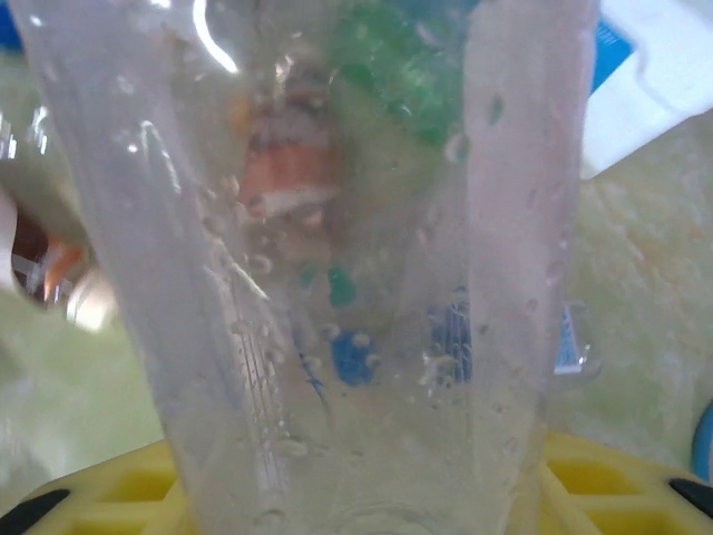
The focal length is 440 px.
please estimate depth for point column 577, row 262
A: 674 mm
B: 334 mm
B
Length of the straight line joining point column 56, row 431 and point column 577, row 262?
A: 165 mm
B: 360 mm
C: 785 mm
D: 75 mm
B
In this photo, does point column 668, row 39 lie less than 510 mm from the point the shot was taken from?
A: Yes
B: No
A
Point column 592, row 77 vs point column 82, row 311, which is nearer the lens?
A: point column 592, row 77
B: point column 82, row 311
B
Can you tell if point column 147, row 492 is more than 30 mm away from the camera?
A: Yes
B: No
A
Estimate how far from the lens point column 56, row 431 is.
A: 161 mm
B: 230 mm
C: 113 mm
B
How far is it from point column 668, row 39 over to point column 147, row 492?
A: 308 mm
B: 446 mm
A
